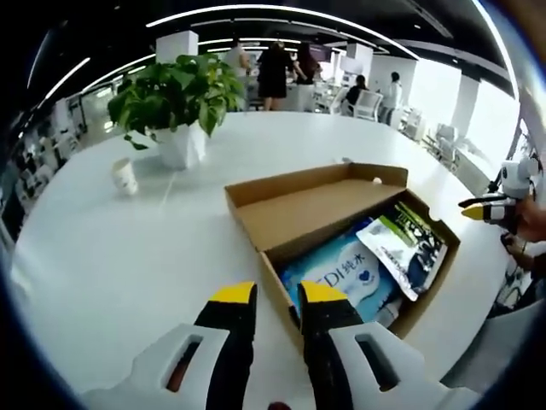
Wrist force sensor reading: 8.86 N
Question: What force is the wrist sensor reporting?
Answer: 8.86 N

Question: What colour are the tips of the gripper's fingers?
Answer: The tips of the gripper's fingers are yellow.

Question: what is distance of the spot at pixel (263, 313) to the camera
Answer: 0.200 metres

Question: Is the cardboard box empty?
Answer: No, the cardboard box has packets inside it.

Question: Tell which is farther away: the shoe box at (341, 231) or the spot at pixel (165, 136).
Answer: The spot at pixel (165, 136)

Question: Need the closer of the tabletop at (128, 256) and the soft packet at (345, 272) to the camera.
Answer: The soft packet

Question: Which has more distance from the camera: the spot at pixel (249, 287) or the spot at pixel (393, 234)?
Answer: The spot at pixel (393, 234)

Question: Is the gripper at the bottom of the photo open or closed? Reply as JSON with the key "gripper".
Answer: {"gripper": "open"}

